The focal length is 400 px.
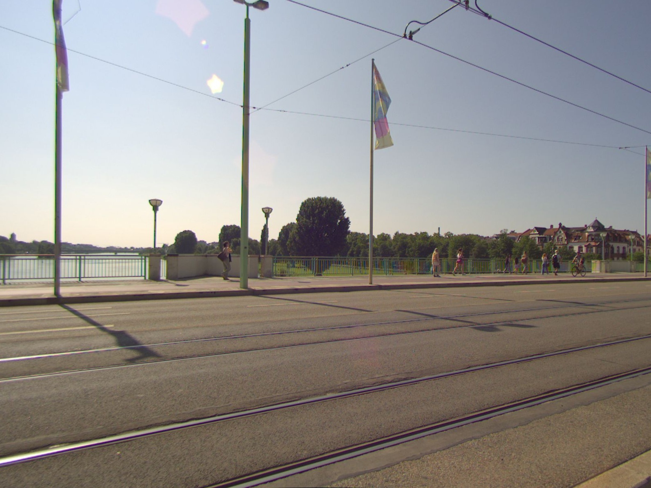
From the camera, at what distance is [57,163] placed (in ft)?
40.4

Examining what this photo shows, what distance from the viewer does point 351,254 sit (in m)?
23.4

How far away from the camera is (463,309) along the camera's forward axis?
964cm

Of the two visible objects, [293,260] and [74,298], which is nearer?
[74,298]

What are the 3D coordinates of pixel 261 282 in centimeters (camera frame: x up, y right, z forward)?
(-150, -259, 1629)

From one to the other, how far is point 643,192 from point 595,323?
31532 millimetres

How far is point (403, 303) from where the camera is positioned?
11.4 meters

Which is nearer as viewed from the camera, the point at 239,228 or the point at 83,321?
the point at 83,321

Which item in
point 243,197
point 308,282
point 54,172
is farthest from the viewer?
point 308,282

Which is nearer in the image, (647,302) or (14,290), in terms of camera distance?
(647,302)

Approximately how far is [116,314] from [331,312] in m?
4.90

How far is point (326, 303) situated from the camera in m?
11.4

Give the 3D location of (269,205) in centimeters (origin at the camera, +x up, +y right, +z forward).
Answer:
(191, -291, 2064)

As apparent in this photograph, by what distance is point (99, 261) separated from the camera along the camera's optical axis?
55.9 ft

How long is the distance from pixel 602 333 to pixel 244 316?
6.86m

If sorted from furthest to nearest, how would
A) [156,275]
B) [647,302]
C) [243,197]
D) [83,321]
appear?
[156,275] → [243,197] → [647,302] → [83,321]

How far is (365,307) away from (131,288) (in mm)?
7952

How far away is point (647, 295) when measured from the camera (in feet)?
43.5

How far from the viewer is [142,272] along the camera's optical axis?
700 inches

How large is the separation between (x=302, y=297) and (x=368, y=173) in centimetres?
782

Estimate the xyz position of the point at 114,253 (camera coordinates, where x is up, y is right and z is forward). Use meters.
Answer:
(-0.38, -9.08, 17.23)

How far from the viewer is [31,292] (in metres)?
12.0

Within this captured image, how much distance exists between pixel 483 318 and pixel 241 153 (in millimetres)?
10646
